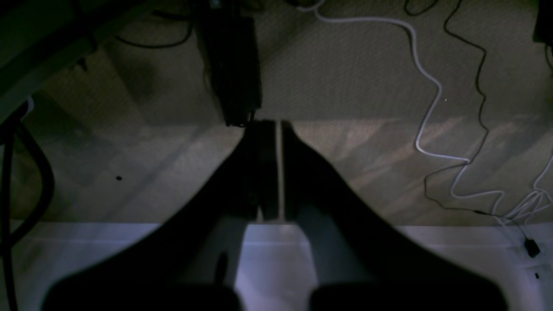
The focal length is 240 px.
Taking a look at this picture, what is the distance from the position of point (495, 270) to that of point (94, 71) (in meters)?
1.684

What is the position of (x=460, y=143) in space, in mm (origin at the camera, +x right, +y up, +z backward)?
(589, 41, -758)

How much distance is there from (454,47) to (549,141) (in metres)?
0.549

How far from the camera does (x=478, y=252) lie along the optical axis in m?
1.082

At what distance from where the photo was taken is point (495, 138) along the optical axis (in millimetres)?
742

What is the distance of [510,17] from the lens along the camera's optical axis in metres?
0.500

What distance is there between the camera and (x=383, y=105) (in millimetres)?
665

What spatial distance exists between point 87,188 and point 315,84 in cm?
103.1

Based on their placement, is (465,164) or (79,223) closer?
(465,164)

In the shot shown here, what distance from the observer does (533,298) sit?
97.2 cm

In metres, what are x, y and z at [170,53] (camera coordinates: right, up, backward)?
(-0.269, 0.257, -0.591)

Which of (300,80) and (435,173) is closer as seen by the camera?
(300,80)

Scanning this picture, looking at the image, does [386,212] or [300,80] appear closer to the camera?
[300,80]

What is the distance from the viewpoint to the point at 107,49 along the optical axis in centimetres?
58.7

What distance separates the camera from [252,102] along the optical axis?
641 mm

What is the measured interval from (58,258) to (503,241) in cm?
215.5

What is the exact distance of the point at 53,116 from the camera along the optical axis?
73.6cm

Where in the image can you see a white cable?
(432, 107)
